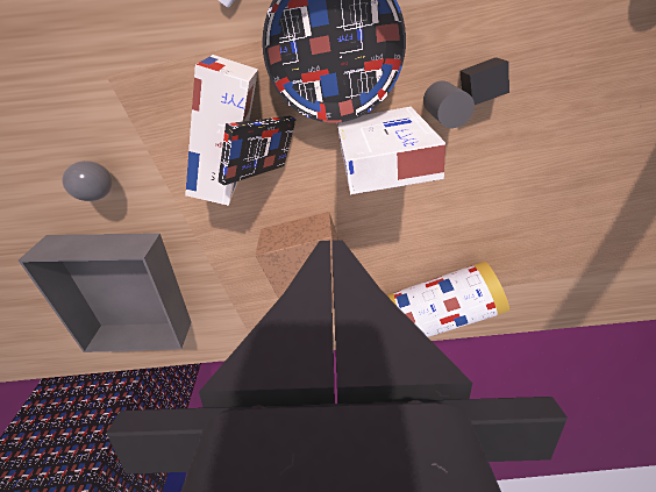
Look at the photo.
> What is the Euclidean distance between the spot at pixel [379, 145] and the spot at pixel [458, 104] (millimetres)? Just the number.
85
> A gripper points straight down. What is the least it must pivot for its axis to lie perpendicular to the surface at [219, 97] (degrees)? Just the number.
0
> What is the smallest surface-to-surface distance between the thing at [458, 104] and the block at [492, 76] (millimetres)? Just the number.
6
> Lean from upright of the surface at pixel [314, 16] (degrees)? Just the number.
90
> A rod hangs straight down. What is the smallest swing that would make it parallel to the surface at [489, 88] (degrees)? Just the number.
90
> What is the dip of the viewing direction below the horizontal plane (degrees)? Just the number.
50
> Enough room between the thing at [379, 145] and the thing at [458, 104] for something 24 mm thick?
nope
